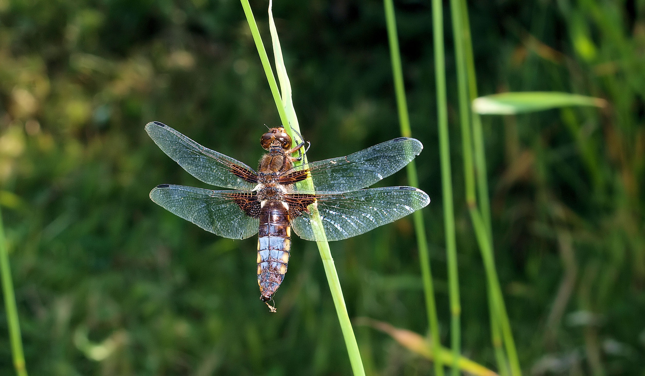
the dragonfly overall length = 7.4 centimeters
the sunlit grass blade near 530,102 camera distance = 18.6 centimeters
